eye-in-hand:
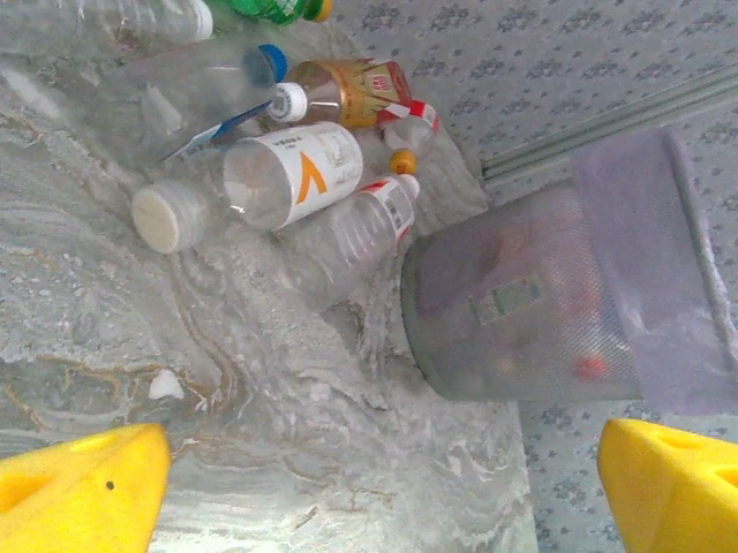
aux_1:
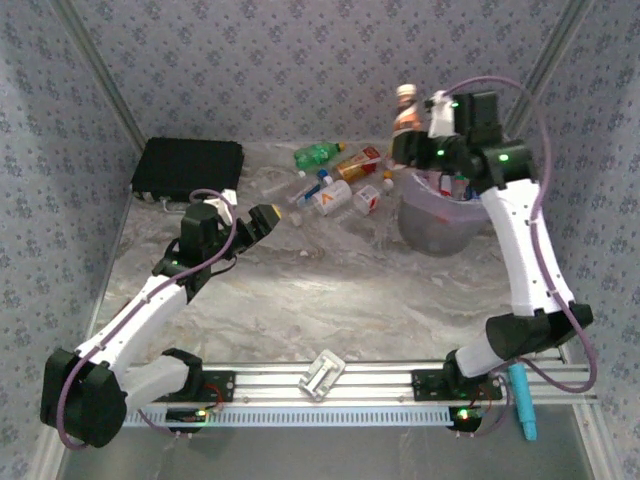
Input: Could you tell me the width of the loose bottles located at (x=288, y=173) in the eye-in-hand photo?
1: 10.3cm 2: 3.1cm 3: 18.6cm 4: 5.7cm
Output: 4: 5.7cm
